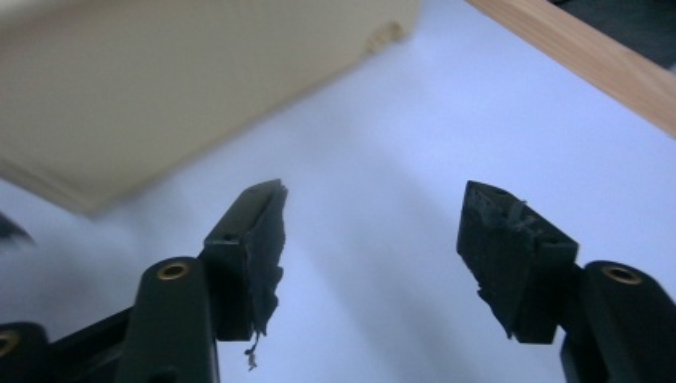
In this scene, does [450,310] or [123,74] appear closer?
[123,74]

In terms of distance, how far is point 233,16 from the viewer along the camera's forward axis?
0.676 ft

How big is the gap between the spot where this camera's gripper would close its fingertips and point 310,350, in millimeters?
142

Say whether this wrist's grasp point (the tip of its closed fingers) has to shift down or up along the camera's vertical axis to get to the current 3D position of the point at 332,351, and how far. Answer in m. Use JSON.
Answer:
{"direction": "down", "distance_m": 0.094}

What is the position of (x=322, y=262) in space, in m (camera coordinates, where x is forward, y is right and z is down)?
(0.242, -0.010, 0.050)

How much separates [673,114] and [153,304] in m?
0.419

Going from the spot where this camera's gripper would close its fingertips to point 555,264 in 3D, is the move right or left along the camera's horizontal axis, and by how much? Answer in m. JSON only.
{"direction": "right", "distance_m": 0.035}

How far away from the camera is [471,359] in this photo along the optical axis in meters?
0.214

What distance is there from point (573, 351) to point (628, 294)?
0.050 ft

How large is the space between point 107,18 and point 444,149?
23.6cm

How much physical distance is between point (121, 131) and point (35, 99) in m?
0.049

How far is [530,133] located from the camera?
0.292 metres

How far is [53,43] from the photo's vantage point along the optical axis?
16.0cm

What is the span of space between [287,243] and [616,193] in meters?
0.255

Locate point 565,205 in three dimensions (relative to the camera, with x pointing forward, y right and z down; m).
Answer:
(0.262, 0.174, 0.011)

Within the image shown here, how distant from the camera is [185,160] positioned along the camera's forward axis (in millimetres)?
277

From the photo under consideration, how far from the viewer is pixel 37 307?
22.7 centimetres

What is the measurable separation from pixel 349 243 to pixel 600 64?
30.6cm

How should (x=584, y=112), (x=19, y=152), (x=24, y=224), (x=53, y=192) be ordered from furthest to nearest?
(x=584, y=112), (x=24, y=224), (x=53, y=192), (x=19, y=152)

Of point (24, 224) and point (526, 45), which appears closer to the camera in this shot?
point (24, 224)

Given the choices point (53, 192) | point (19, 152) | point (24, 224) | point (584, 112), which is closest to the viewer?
point (19, 152)

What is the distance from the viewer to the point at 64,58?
6.60 inches

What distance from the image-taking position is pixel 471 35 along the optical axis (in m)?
0.346

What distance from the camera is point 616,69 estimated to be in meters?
0.332

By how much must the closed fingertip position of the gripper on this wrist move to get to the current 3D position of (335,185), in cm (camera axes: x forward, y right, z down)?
(15.6, -1.0, -1.1)

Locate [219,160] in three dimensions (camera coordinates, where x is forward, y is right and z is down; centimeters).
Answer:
(27.9, -9.5, -2.5)

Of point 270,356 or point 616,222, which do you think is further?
point 616,222
